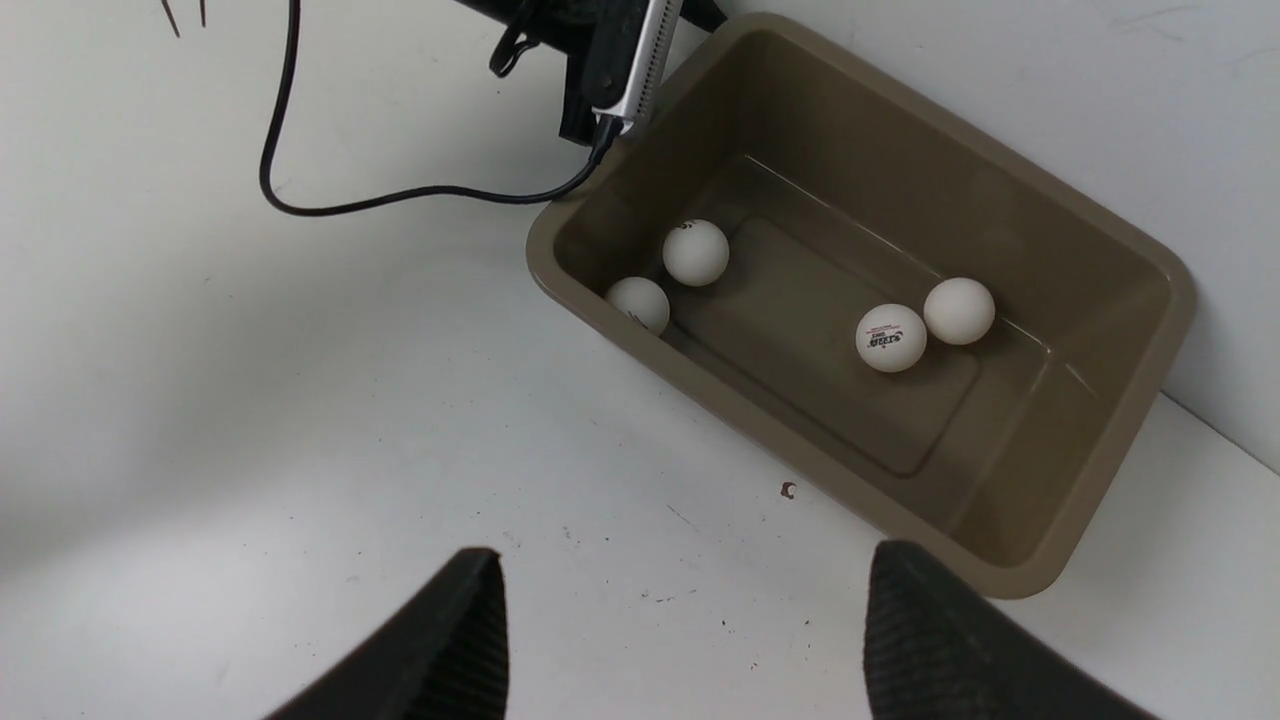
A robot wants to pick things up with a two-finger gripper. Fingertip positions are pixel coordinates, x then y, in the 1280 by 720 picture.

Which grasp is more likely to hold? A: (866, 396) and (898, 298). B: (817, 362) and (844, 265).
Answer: A

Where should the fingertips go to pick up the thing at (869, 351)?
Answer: [[842, 317], [926, 375]]

